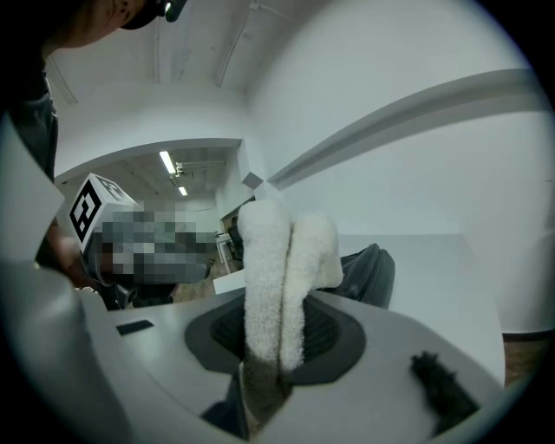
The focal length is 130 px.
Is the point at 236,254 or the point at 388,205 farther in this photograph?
the point at 236,254

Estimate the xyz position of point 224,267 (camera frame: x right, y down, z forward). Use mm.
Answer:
(-1392, 1130, 3097)

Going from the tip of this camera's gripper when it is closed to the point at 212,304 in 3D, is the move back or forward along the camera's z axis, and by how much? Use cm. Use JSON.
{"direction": "back", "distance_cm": 4.0}

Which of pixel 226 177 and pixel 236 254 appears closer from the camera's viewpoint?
pixel 236 254

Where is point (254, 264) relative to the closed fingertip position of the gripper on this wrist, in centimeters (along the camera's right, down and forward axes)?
(-0.7, -2.9, -3.2)

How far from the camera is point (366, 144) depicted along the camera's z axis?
715 mm

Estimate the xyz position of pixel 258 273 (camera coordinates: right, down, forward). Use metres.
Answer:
(-0.011, 0.029, 0.071)

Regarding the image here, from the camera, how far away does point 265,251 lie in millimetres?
77

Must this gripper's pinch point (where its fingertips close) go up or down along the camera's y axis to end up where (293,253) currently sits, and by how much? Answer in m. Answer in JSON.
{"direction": "up", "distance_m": 0.033}

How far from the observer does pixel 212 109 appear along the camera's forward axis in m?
1.359

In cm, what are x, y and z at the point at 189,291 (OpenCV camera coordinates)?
(-169.0, 129.9, 202.8)

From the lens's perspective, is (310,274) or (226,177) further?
(226,177)

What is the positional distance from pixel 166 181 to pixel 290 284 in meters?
6.223

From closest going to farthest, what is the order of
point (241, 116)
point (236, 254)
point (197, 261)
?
point (197, 261) < point (241, 116) < point (236, 254)

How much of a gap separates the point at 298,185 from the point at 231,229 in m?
1.336

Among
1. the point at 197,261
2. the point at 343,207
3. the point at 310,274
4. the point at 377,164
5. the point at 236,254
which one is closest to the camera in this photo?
the point at 310,274

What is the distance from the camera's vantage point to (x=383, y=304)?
18.3 cm

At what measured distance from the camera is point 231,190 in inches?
128.67

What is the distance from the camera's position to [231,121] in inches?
58.80

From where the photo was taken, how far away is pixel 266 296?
65 mm

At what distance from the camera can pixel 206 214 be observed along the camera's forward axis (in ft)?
16.376

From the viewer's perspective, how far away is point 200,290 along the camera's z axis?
2.060 m

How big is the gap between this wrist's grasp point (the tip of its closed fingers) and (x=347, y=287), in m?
0.171

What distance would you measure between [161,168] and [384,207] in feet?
17.431

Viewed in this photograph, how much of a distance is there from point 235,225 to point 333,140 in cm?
182.8

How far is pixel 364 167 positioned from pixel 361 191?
0.550ft

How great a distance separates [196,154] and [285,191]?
3397mm
